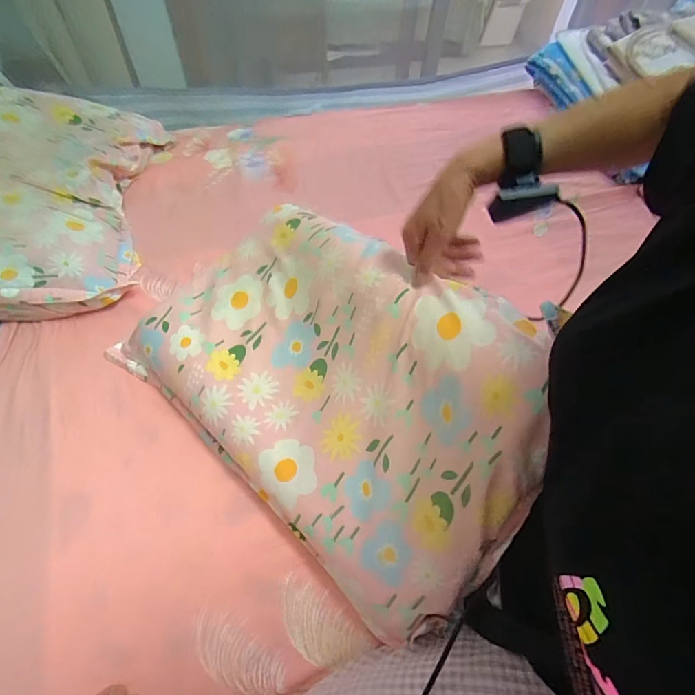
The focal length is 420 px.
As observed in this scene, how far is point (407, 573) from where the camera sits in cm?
44.9

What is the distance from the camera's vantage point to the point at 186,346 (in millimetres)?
617

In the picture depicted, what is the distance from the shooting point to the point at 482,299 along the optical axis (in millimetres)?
477

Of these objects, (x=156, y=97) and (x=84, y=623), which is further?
(x=156, y=97)

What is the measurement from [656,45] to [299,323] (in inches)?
46.61

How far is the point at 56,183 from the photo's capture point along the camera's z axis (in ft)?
2.650

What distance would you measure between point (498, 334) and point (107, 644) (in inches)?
22.01

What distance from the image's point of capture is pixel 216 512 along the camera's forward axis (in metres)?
0.564

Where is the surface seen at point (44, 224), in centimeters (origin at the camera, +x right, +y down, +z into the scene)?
(-52.0, -21.1, 72.0)

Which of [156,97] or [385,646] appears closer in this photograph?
[385,646]

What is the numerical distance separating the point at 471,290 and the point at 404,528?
27.9cm

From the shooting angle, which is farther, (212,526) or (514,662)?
(212,526)

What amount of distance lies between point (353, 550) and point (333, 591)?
0.308ft

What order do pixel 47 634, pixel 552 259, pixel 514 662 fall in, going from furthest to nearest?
pixel 552 259
pixel 47 634
pixel 514 662

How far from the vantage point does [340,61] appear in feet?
7.657

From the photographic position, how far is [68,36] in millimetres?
1135

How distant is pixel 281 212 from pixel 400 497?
48.5cm

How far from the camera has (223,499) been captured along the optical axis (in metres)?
0.577

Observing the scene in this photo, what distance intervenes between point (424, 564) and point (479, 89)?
1373 mm

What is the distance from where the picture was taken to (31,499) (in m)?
0.540

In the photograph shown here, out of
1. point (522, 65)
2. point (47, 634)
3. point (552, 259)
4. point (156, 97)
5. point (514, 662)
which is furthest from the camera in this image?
point (522, 65)

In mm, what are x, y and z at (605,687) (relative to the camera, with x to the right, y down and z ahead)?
(131, 172, 212)

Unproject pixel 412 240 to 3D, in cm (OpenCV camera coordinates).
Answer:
(7.3, -12.0, 47.1)
